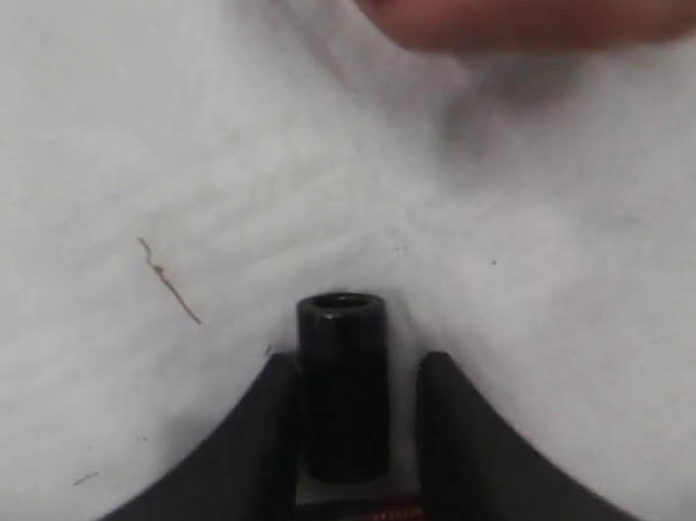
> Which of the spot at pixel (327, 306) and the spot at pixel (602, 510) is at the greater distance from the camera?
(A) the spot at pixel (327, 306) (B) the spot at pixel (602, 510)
(A)
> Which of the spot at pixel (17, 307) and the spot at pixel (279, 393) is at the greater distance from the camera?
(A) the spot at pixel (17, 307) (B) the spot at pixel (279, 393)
(A)
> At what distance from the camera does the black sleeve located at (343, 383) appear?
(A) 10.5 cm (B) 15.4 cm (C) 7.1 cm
(A)
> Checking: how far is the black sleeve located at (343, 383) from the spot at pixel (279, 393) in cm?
1.5 cm
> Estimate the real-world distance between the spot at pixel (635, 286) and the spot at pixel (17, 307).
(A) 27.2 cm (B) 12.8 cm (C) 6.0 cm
(B)
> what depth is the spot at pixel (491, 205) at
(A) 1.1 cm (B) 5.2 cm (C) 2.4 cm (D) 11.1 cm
(D)
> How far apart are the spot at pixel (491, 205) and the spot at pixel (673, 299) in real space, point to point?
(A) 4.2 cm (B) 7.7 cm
(A)
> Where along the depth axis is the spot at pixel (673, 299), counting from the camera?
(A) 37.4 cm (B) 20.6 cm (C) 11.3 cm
(C)
